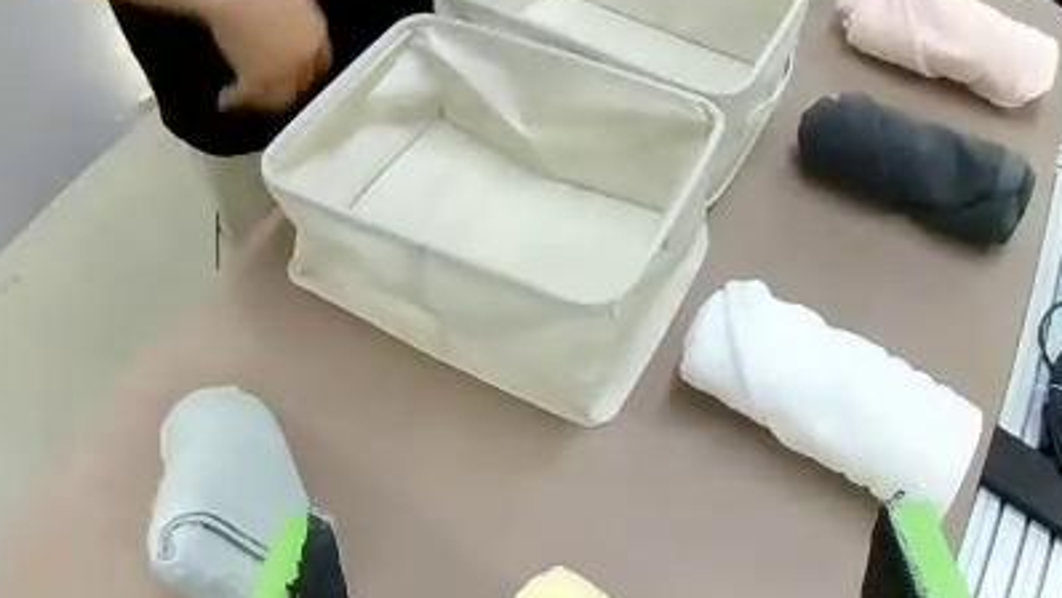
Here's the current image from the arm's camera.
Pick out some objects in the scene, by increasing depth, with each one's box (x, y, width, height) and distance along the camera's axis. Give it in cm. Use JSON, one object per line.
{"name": "white rolled towel", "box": [680, 280, 302, 233], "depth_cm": 62.7}
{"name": "dark gray rolled towel", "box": [798, 93, 237, 153], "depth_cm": 77.2}
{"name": "beige fabric storage bin", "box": [261, 16, 462, 408], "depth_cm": 78.1}

